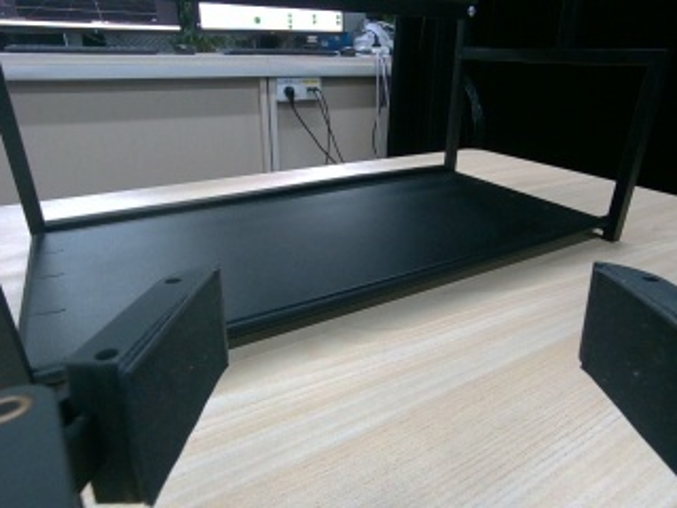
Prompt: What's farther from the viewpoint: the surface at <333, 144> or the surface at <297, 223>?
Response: Between the surface at <333, 144> and the surface at <297, 223>, the one lying at greater depth is the surface at <333, 144>.

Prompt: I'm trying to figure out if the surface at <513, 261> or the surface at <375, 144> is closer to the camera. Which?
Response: Between the surface at <513, 261> and the surface at <375, 144>, the one closer to the camera is the surface at <513, 261>.

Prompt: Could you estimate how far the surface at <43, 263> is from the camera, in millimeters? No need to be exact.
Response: The distance between the lens and the surface at <43, 263> is 316 mm.

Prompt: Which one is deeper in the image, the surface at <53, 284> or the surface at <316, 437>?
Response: Of the surface at <316, 437> and the surface at <53, 284>, the one farther from the camera is the surface at <53, 284>.

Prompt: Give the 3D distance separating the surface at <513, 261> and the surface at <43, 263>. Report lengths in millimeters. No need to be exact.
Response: The 3D distance between the surface at <513, 261> and the surface at <43, 263> comes to 335 mm.

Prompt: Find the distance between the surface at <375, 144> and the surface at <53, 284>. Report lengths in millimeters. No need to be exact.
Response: The distance separating the surface at <375, 144> and the surface at <53, 284> is roughly 1559 mm.

